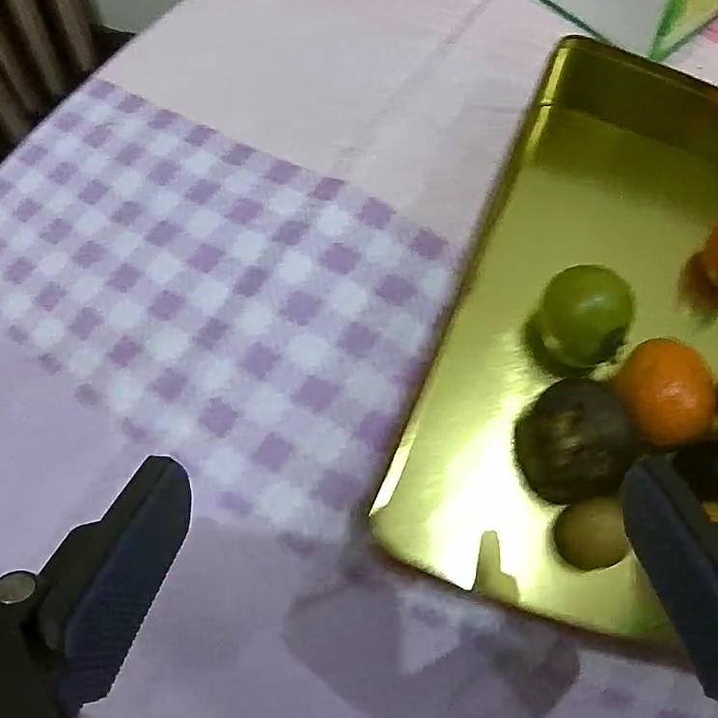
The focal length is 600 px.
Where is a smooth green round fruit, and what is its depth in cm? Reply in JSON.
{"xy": [583, 317], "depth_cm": 20.0}
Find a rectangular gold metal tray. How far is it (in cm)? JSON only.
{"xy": [631, 155], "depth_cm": 27.7}
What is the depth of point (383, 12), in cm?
32.4
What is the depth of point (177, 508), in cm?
10.0
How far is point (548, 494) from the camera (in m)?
0.197
